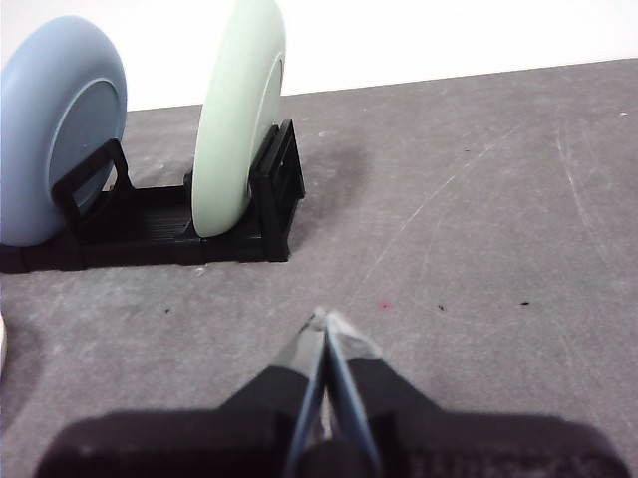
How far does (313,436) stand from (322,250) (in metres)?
0.27

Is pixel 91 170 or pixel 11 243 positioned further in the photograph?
pixel 91 170

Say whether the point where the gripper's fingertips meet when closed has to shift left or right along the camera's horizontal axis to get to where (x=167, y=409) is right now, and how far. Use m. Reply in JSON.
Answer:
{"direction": "left", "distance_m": 0.092}

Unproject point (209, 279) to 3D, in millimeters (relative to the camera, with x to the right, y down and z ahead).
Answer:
(-94, 33, 360)

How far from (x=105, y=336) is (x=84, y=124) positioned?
0.18 metres

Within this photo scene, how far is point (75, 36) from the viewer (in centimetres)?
33.4

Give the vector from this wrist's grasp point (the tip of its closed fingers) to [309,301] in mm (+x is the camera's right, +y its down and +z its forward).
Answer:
(-12, 20, 189)

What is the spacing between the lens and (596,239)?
0.34 m

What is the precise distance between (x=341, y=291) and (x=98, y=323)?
18.0 cm

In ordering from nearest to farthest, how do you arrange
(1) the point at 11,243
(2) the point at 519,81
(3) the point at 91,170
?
(1) the point at 11,243 < (3) the point at 91,170 < (2) the point at 519,81

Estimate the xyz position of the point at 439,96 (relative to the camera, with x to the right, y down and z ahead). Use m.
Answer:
(0.161, -0.204, 0.647)

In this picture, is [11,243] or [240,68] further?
[11,243]

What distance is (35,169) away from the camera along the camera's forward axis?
1.077 ft

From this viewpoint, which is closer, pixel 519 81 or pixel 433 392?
pixel 433 392

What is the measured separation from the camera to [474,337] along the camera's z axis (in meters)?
0.28

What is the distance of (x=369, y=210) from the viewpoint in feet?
1.36

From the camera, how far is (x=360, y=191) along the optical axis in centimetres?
44.7

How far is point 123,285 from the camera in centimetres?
36.8

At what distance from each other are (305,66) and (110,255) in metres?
0.47

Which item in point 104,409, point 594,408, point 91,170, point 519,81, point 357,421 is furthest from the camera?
point 519,81

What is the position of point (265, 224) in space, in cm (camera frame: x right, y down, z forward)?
(-4.8, -1.0, 35.3)

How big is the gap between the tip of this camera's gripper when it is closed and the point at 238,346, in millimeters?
177

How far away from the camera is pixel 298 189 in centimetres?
44.8

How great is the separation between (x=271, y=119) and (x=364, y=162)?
0.517 ft

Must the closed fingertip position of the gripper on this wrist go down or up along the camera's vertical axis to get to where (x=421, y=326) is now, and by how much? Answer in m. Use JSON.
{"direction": "down", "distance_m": 0.031}

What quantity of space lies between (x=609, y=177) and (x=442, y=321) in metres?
0.24

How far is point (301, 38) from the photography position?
2.309 ft
